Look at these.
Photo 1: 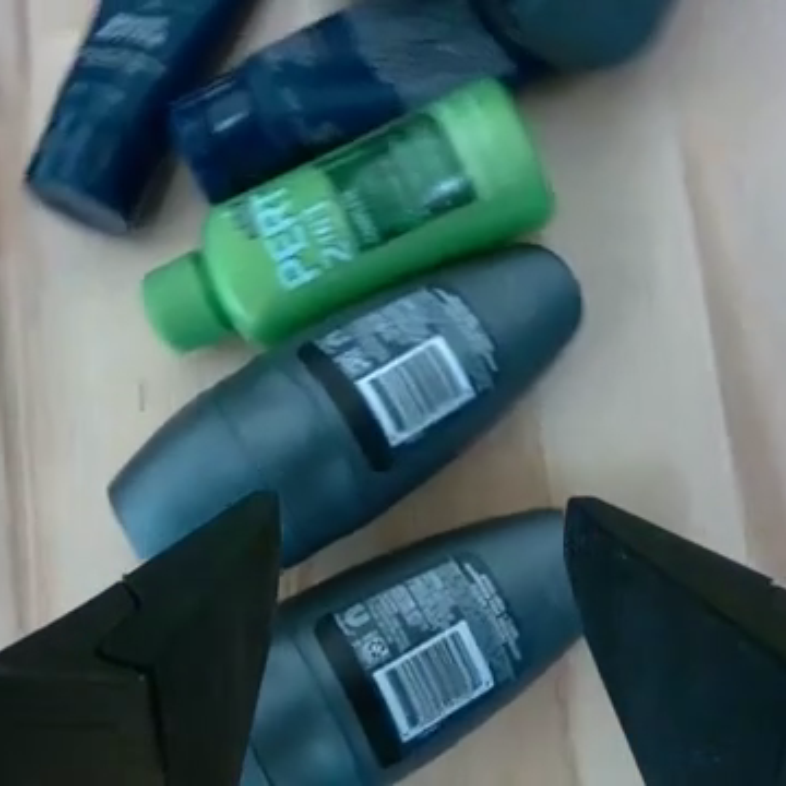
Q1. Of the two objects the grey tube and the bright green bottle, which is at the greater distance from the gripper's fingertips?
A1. the bright green bottle

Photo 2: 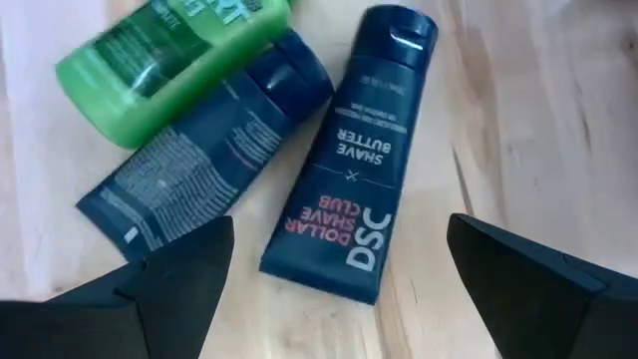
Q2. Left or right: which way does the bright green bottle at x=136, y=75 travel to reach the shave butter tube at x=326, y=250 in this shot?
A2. right

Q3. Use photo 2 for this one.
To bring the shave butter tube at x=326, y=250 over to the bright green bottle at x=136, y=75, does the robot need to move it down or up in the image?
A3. up

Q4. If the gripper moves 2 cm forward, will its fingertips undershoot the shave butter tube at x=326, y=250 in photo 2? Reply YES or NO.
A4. NO

